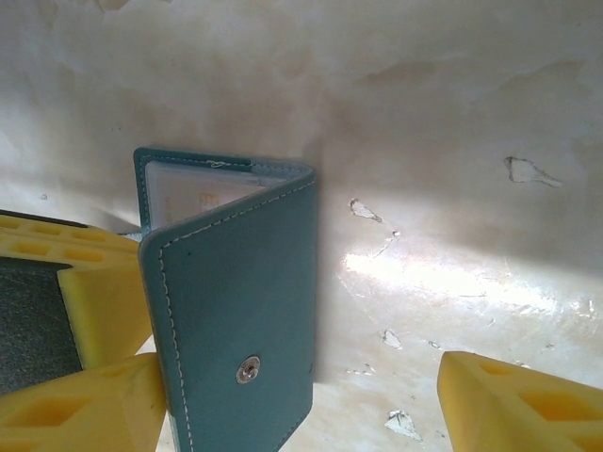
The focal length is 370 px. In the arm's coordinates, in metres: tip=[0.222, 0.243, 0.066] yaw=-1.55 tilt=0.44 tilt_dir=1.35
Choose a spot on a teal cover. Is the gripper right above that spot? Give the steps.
Teal cover: at (229, 270)
Going straight down, the gripper lands at: (364, 275)
Error right in the image: about -0.022 m
Error up in the image: about 0.023 m
Image right, in the arm's axes = (cos(yaw), sin(yaw)) = (cos(-1.55), sin(-1.55)) = (0.021, -1.000)
Image up, in the arm's axes = (-sin(yaw), cos(yaw)) = (1.000, 0.021)
Move = error right * image right + error up * image up = -0.022 * (0.021, -1.000) + 0.023 * (1.000, 0.021) = (0.023, 0.022) m
Target = tip + move = (0.222, 0.243) + (0.023, 0.022) = (0.245, 0.265) m
Distance to move = sqrt(0.023^2 + 0.022^2) = 0.032 m
Lined up (within 0.02 m)? 0.032 >= 0.02, so no
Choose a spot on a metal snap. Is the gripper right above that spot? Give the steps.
Metal snap: at (248, 372)
Going straight down, the gripper lands at: (364, 275)
Error right in the image: about -0.021 m
Error up in the image: about -0.014 m
Image right, in the arm's axes = (cos(yaw), sin(yaw)) = (cos(-1.55), sin(-1.55)) = (0.021, -1.000)
Image up, in the arm's axes = (-sin(yaw), cos(yaw)) = (1.000, 0.021)
Move = error right * image right + error up * image up = -0.021 * (0.021, -1.000) + (-0.014) * (1.000, 0.021) = (-0.014, 0.021) m
Target = tip + move = (0.222, 0.243) + (-0.014, 0.021) = (0.208, 0.264) m
Distance to move = sqrt((-0.014)^2 + 0.021^2) = 0.025 m
Lined up (within 0.02 m)? 0.025 >= 0.02, so no
